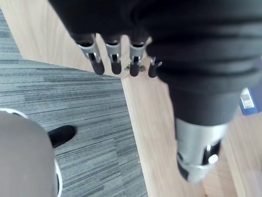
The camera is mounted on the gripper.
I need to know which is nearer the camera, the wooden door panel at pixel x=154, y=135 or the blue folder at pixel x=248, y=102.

blue folder

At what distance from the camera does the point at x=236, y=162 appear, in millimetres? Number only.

283

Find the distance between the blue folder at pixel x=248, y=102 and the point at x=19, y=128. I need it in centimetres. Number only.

49.9

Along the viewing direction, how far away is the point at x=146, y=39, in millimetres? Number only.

79

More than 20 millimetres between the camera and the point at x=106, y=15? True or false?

true

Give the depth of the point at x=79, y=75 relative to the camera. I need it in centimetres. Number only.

60.1

